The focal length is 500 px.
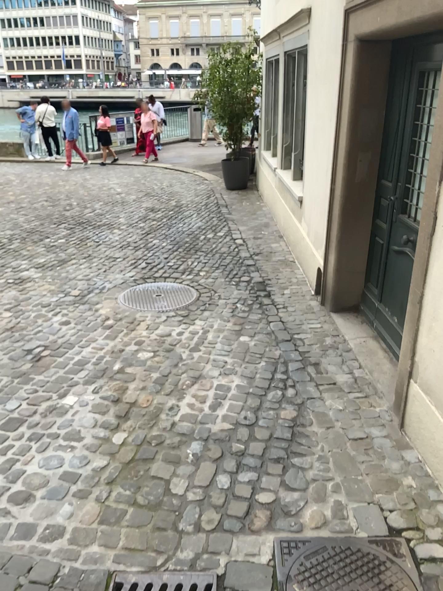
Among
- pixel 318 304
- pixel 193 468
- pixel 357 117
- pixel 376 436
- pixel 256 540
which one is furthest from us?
pixel 318 304

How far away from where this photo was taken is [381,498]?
2143 millimetres

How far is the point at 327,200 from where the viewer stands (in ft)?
12.4

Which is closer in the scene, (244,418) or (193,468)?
(193,468)

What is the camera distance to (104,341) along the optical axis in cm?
352

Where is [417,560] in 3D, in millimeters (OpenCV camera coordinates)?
(741, 1022, 1865)

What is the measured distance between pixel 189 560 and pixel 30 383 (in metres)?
1.57

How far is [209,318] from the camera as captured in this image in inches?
154

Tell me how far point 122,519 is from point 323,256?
101 inches

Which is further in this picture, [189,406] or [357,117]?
[357,117]

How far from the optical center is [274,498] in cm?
216

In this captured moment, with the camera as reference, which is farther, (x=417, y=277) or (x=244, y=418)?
(x=244, y=418)

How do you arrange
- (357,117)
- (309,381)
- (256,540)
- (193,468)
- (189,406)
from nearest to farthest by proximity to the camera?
(256,540), (193,468), (189,406), (309,381), (357,117)

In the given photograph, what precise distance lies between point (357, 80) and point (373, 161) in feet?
1.88

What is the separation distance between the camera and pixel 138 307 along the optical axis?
13.5 feet

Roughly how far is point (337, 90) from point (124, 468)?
2842 mm

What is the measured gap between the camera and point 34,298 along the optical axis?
430 centimetres

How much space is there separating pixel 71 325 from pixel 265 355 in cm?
150

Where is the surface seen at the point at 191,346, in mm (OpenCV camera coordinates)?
(-204, 402, 3484)

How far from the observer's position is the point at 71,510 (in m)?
2.07

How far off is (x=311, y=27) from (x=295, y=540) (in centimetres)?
412

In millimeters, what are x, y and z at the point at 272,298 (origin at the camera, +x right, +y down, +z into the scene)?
(448, 76, 4297)

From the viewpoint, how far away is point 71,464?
2.34 metres
